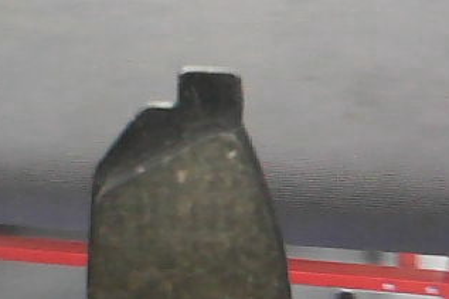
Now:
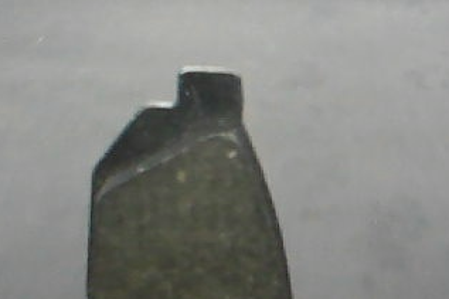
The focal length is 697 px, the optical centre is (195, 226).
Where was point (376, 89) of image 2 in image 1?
[361, 2]
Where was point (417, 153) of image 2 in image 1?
[391, 40]
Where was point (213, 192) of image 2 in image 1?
moved
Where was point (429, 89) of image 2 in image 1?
[403, 1]
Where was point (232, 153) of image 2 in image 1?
moved
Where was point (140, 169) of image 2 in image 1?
moved
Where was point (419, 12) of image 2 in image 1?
out of view
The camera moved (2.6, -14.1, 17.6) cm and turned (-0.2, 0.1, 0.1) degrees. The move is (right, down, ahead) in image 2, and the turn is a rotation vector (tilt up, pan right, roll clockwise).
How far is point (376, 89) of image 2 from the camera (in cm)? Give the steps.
Match in image 1: (361, 2)
Lens distortion: small
Without the rotation = (361, 2) rotated by (0.2, -0.1, -0.1) degrees = (360, -1)
Disparity in y = -1 - 89 = -90 px
Pixels from centre = -1 - 226 = -227 px
Depth = (focal length * move down - pixels from centre * move ahead) / disparity = (697 * (-14.1) - (-227) * 17.6) / (-90) = (-9827.7 - (-3995.2)) / (-90) = -5832.5 / (-90) = 64.8 cm
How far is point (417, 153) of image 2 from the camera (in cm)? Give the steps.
Match in image 1: (391, 40)
Lens distortion: small
Without the rotation = (391, 40) rotated by (0.2, -0.1, -0.1) degrees = (390, 37)
Disparity in y = 37 - 153 = -116 px
Pixels from centre = 37 - 226 = -189 px
Depth = (focal length * move down - pixels from centre * move ahead) / disparity = (697 * (-14.1) - (-189) * 17.6) / (-116) = (-9827.7 - (-3326.4)) / (-116) = -6501.3 / (-116) = 56.0 cm
